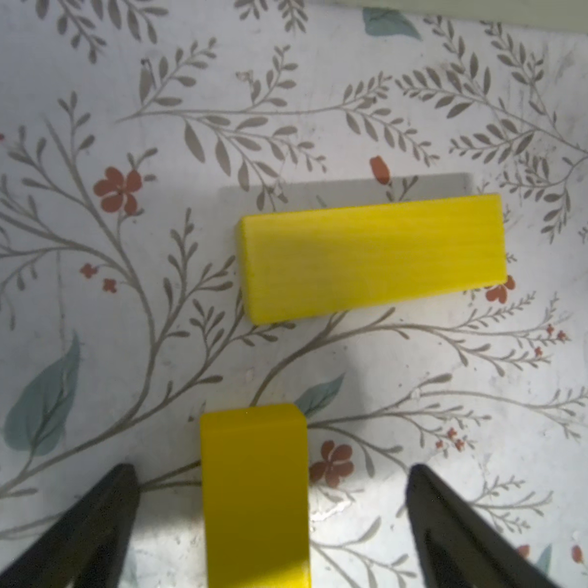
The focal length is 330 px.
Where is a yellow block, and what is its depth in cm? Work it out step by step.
Position in the image: (330, 260)
Edges: (368, 206), (378, 303)
Span in pixels = √((378 − 368)² + (303 − 206)²) = 98 px
Real span ≈ 2.7 cm
Depth = focal length × real span / span in pixels = 330 × 2.7 / 98 = 9.1 cm
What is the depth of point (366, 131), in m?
0.113
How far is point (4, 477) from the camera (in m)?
0.090
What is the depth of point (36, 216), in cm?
9.0
